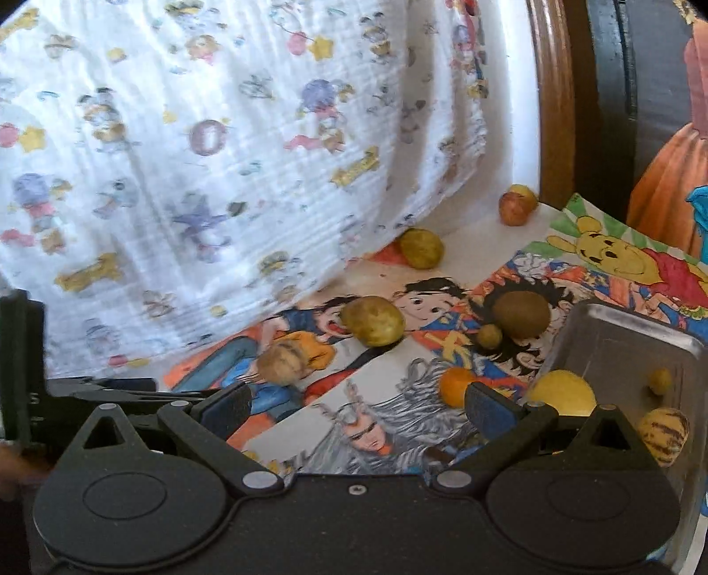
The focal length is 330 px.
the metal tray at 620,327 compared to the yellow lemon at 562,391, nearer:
the yellow lemon
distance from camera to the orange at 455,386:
26.5 centimetres
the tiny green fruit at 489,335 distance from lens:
31.4 centimetres
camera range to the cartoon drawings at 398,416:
27.5 centimetres
